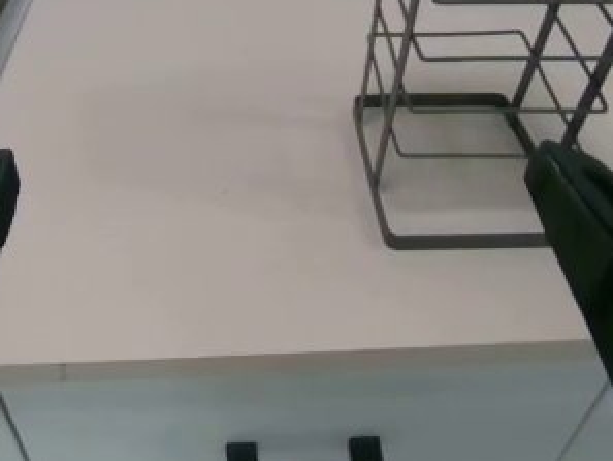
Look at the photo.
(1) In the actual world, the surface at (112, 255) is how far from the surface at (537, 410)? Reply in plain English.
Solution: Just about 27.8 cm.
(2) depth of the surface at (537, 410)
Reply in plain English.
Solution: About 43.9 cm.
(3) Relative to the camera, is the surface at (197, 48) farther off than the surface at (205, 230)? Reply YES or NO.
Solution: YES
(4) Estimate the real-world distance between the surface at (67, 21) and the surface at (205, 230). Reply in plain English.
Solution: About 29.7 cm apart.
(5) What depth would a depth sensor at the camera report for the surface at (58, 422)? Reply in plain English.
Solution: That's 39.4 cm.
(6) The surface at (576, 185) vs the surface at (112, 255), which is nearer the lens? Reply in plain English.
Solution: The surface at (576, 185) is closer.
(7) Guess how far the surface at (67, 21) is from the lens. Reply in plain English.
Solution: The camera is 58.1 cm from the surface at (67, 21).
